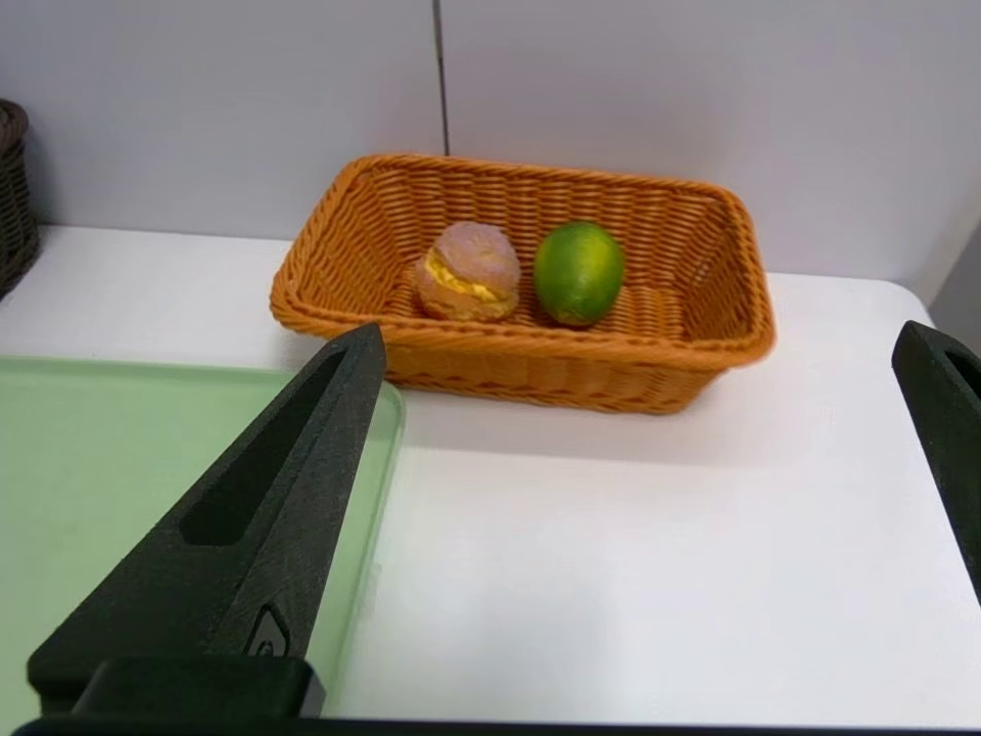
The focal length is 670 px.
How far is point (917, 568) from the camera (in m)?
0.382
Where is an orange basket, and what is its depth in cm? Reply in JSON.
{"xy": [712, 294], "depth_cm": 46.7}
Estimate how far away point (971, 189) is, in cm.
51.7
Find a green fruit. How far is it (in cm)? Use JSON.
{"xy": [580, 257], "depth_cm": 44.4}
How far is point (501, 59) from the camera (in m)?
0.451
